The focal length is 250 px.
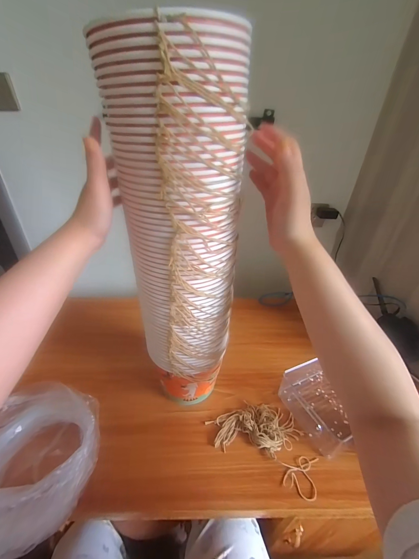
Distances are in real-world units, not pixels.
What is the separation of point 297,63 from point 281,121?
5.25 inches

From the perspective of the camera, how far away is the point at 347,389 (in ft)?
1.01

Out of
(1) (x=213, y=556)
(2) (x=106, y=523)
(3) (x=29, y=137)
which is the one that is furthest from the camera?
(3) (x=29, y=137)

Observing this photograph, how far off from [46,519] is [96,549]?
0.28 m

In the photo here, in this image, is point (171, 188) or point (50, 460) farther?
point (50, 460)

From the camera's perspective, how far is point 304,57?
25.65 inches

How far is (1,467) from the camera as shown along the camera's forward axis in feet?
1.32

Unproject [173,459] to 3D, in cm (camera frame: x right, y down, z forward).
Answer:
(-7.3, 35.8, 47.7)

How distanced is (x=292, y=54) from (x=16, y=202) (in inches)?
37.89

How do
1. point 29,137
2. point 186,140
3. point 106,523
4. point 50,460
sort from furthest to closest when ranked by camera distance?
1. point 29,137
2. point 106,523
3. point 50,460
4. point 186,140

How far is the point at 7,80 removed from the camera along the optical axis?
674mm

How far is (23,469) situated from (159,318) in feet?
1.16

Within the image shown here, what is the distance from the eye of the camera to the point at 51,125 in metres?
0.78

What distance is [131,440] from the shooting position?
0.50 m

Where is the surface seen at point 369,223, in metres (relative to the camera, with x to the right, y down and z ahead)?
(0.495, -0.172, 0.787)

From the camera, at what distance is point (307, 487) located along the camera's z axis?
16.51 inches

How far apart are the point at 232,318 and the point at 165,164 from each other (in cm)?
56.5

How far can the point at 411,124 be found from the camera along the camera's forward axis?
0.66m

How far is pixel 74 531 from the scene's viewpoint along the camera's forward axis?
53.4 cm

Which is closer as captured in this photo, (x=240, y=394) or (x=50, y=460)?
(x=50, y=460)

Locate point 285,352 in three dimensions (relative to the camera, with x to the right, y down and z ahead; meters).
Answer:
(0.202, 0.195, 0.661)

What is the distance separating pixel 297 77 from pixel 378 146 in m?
0.31

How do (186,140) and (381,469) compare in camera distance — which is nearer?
(186,140)
